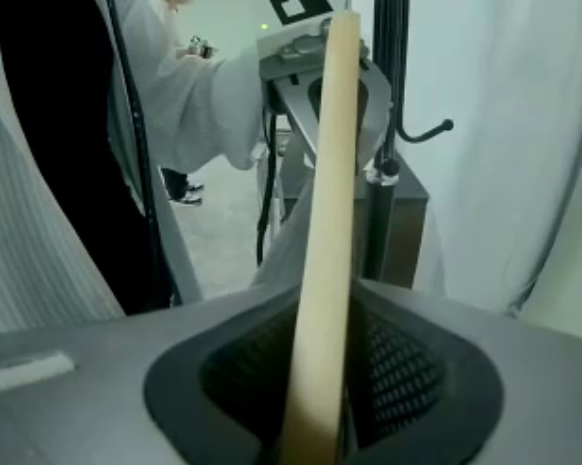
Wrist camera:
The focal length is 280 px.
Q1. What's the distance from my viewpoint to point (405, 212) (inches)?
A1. Maybe 30.2 inches.

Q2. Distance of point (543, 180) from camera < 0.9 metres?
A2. yes

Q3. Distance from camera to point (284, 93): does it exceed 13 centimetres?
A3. yes

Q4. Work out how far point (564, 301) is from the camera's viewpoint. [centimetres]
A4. That's 47.6 centimetres.

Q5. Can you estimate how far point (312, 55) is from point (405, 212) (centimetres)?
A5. Around 64.2 centimetres, point to point.

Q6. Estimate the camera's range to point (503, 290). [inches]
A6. Its depth is about 24.7 inches.

